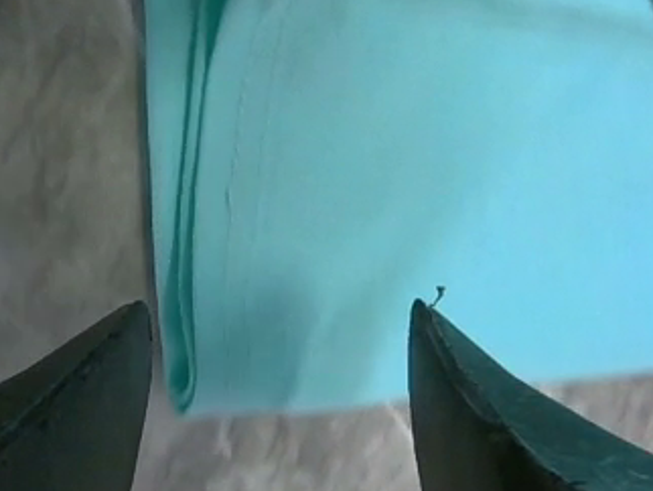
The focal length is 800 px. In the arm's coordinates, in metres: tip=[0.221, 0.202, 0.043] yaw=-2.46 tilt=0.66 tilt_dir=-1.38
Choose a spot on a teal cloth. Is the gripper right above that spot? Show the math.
Teal cloth: pixel (420, 84)
Spot straight below the gripper: (231, 265)
Gap right in the picture ≈ 0.045 m
Gap up in the picture ≈ 0.038 m
Picture right, in the arm's axes = (cos(yaw), sin(yaw)) = (cos(-2.46), sin(-2.46)) = (-0.777, -0.630)
Picture up, in the arm's axes = (-sin(yaw), cos(yaw)) = (0.630, -0.777)
Move = gap right · picture right + gap up · picture up = 0.045 · (-0.777, -0.630) + 0.038 · (0.630, -0.777) = (-0.011, -0.058) m
Goal = tip + move = (0.221, 0.202) + (-0.011, -0.058) = (0.210, 0.144) m
Distance to move = √((-0.011)² + (-0.058)²) = 0.059 m
Lined up (within 0.02 m)? 0.059 ≥ 0.02, so no
